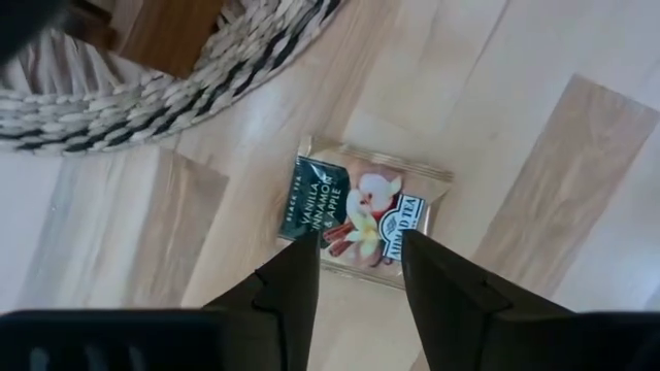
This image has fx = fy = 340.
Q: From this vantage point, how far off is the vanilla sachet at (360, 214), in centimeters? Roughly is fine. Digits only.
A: 17
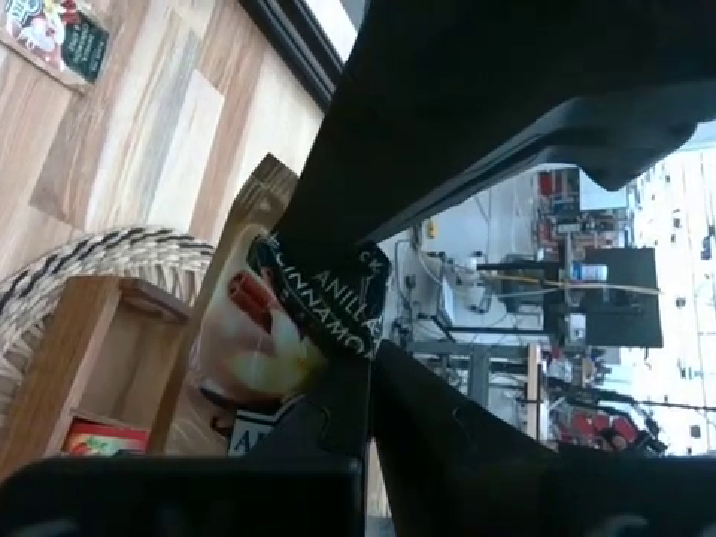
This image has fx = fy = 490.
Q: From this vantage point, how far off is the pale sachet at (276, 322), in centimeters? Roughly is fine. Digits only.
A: 10
